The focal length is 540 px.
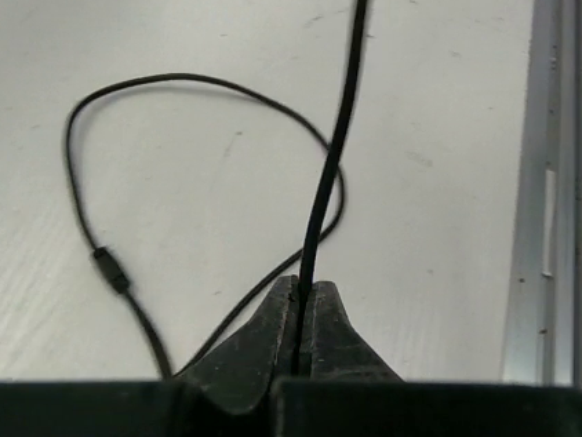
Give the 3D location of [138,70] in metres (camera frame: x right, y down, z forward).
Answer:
(-0.082, -0.080, 0.301)

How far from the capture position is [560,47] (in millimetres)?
384

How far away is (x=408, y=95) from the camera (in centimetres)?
31.9

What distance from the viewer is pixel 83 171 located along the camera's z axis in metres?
0.265

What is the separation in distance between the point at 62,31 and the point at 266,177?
0.144 metres

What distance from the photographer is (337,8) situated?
349 millimetres

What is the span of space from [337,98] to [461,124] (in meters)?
0.075

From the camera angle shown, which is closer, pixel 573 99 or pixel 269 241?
pixel 269 241

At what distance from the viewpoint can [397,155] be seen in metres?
0.295

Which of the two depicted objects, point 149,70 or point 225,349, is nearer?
point 225,349

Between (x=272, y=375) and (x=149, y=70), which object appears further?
(x=149, y=70)

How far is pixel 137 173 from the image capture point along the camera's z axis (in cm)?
26.8

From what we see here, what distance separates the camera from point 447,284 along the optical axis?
258 mm

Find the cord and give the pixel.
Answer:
(338,145)

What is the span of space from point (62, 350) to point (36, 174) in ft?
0.289

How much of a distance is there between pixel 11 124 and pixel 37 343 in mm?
114

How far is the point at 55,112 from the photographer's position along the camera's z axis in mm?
280

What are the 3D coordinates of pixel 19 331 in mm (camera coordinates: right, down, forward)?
(-109, 46, 223)
